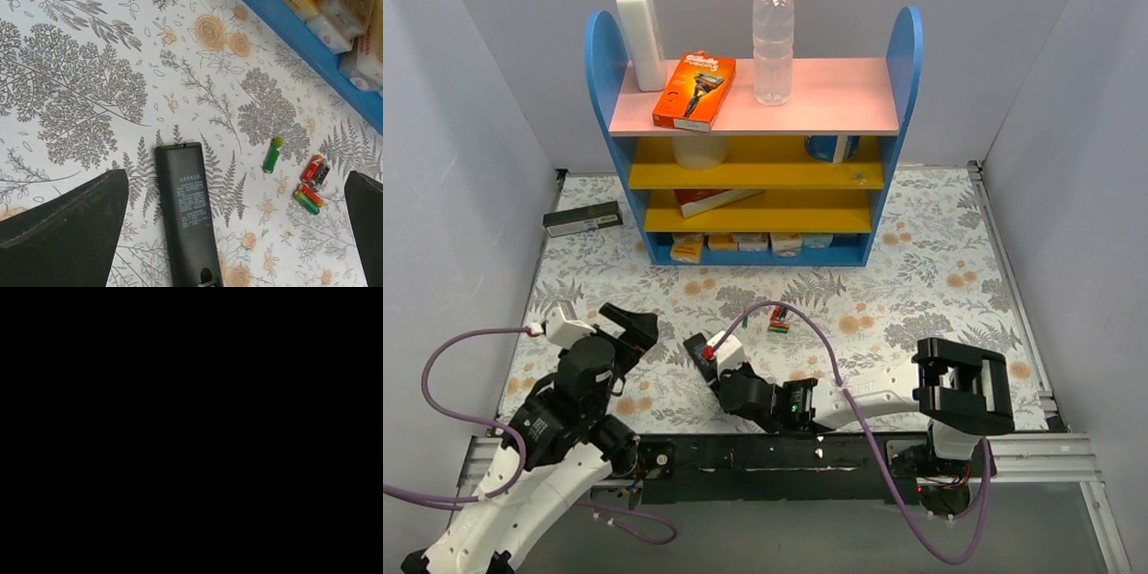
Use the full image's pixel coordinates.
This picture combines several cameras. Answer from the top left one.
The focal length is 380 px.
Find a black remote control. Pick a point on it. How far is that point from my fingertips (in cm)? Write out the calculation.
Where the fingertips would meet: at (236, 181), depth ≈ 14.9 cm
Black remote control: at (192, 239), depth ≈ 33.2 cm
Ahead = object depth - fingertip depth = 33.2 - 14.9 = 18.3 cm
Right of the fingertips ≈ -4.1 cm
Down from the fingertips ≈ 7.2 cm
Straight-line distance = sqrt(ahead^2 + right^2 + down^2) = sqrt(18.3^2 + (-4.1)^2 + 7.2^2) = 20.1 cm
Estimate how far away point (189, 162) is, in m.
0.339
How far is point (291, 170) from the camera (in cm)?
45.0
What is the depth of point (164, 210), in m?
0.329
